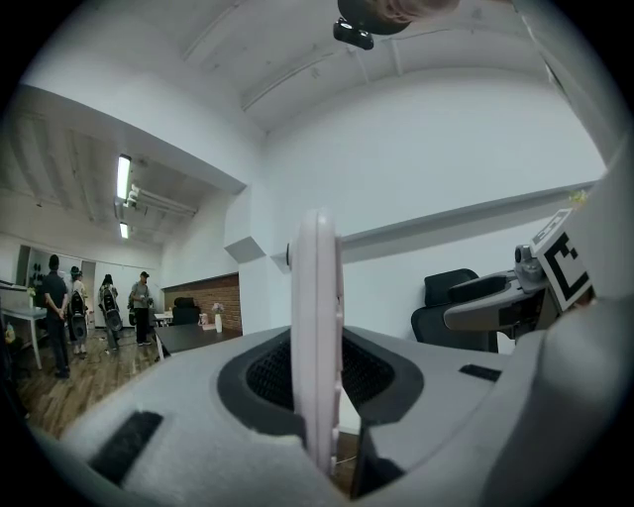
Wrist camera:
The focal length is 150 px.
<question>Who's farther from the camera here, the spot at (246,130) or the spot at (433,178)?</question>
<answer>The spot at (246,130)</answer>
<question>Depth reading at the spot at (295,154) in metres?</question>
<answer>1.26 meters</answer>
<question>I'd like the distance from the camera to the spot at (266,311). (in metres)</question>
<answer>1.09 meters</answer>
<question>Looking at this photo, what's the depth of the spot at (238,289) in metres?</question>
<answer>1.67 meters</answer>
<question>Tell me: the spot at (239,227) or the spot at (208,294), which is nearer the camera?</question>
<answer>The spot at (239,227)</answer>
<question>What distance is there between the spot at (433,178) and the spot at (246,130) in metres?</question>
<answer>1.85 meters</answer>
